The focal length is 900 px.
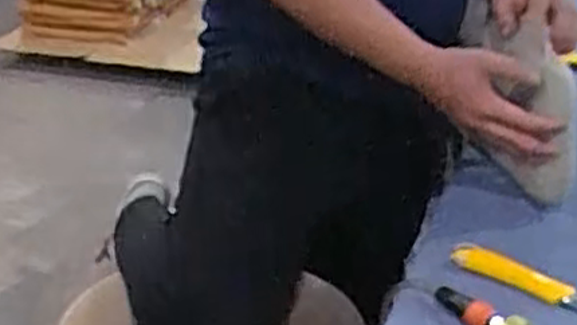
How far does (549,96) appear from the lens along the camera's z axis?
1089 millimetres

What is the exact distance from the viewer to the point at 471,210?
121.3 centimetres

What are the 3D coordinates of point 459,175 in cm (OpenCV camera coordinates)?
(23.3, 1.9, 128.7)

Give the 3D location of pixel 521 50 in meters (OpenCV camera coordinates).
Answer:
(0.283, -0.135, 1.169)

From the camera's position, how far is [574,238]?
111.5cm

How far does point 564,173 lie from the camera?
3.753ft

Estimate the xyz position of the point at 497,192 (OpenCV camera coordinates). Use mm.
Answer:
(265, 41, 1202)

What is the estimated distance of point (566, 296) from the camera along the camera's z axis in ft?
3.22

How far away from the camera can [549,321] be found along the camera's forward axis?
929mm

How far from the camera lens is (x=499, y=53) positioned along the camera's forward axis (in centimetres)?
113.9

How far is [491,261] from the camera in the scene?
40.91 inches

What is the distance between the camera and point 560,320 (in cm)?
94.6
